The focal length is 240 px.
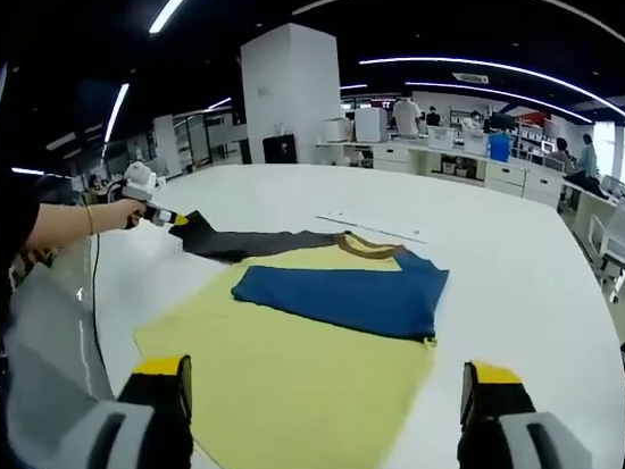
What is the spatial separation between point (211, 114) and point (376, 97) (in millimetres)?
4471

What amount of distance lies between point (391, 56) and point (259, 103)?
3149mm

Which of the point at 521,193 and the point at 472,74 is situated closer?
the point at 521,193

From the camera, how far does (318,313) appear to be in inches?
11.99

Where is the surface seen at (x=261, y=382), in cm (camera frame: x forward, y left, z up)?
(21.9, 5.6, -15.8)

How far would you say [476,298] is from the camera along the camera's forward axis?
290 millimetres

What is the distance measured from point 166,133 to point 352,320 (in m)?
6.594

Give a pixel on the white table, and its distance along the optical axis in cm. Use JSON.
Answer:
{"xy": [492, 266], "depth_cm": 35.2}

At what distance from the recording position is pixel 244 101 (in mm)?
3024

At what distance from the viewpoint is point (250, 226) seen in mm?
608

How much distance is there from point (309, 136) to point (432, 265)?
2864 mm

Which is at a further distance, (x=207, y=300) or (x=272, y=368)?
(x=207, y=300)

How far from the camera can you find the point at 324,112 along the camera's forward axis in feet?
9.836

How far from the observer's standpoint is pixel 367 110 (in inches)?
89.02

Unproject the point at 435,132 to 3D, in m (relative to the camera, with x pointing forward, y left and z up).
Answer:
(1.927, -1.158, 1.001)

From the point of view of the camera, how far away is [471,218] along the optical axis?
1.777 ft

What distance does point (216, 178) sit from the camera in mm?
1346

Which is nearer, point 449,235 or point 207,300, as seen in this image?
point 207,300
